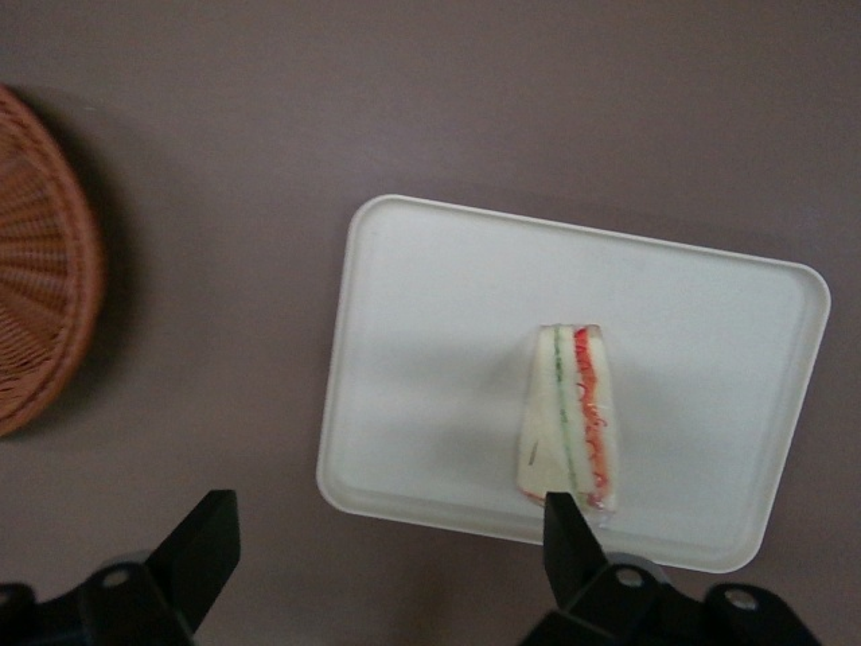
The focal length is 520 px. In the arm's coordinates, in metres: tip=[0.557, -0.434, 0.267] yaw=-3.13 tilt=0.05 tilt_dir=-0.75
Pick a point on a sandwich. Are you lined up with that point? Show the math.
Sandwich: pixel (575, 427)
Going straight down, the gripper lands at: (429, 351)
Offset right in the image ≈ 0.117 m
Offset up in the image ≈ -0.062 m
Image right, in the arm's axes = (cos(yaw), sin(yaw)) = (cos(-3.13), sin(-3.13)) = (-1.000, -0.012)
Image up, in the arm's axes = (-sin(yaw), cos(yaw)) = (0.012, -1.000)
Move = offset right * image right + offset up * image up = 0.117 * (-1.000, -0.012) + (-0.062) * (0.012, -1.000) = (-0.118, 0.061) m
New position = tip + move = (0.557, -0.434) + (-0.118, 0.061) = (0.439, -0.373) m
Distance to move = sqrt((-0.118)^2 + 0.061^2) = 0.133 m
Lined up (within 0.02 m)? 0.133 >= 0.02, so no
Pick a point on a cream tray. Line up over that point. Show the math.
Cream tray: pixel (431, 338)
Going straight down, the gripper lands at: (429, 351)
Offset right in the image ≈ 0.001 m
Offset up in the image ≈ 0.011 m
Image right, in the arm's axes = (cos(yaw), sin(yaw)) = (cos(-3.13), sin(-3.13)) = (-1.000, -0.012)
Image up, in the arm's axes = (-sin(yaw), cos(yaw)) = (0.012, -1.000)
Move = offset right * image right + offset up * image up = 0.001 * (-1.000, -0.012) + 0.011 * (0.012, -1.000) = (-0.001, -0.011) m
New position = tip + move = (0.557, -0.434) + (-0.001, -0.011) = (0.556, -0.445) m
Distance to move = sqrt((-0.001)^2 + (-0.011)^2) = 0.011 m
Lined up to begin with (within 0.02 m)? 0.011 < 0.02, so yes
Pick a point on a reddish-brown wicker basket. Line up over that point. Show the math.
Reddish-brown wicker basket: pixel (42, 269)
Going straight down, the gripper lands at: (429, 351)
Offset right in the image ≈ -0.305 m
Offset up in the image ≈ 0.072 m
Image right, in the arm's axes = (cos(yaw), sin(yaw)) = (cos(-3.13), sin(-3.13)) = (-1.000, -0.012)
Image up, in the arm's axes = (-sin(yaw), cos(yaw)) = (0.012, -1.000)
Move = offset right * image right + offset up * image up = -0.305 * (-1.000, -0.012) + 0.072 * (0.012, -1.000) = (0.306, -0.068) m
New position = tip + move = (0.557, -0.434) + (0.306, -0.068) = (0.863, -0.502) m
Distance to move = sqrt(0.306^2 + (-0.068)^2) = 0.313 m
Lined up to begin with (within 0.02 m)? 0.313 >= 0.02, so no
